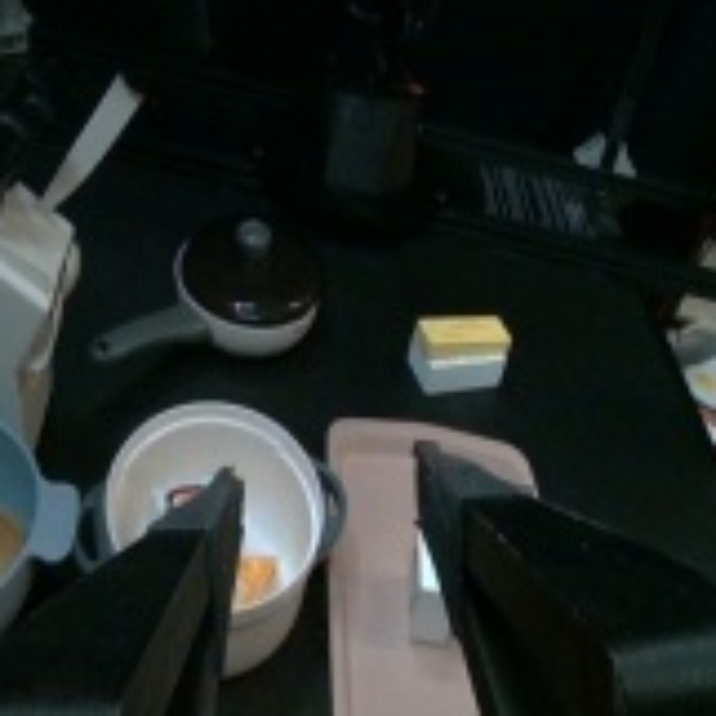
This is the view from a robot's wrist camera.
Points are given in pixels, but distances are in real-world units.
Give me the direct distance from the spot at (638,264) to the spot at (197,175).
roughly 0.48 meters
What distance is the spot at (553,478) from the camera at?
roughly 0.55 meters
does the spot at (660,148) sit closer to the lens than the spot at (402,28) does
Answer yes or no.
no
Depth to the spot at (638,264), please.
roughly 0.77 meters
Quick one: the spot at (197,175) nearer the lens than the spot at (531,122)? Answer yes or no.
yes
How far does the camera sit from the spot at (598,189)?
roughly 0.86 meters
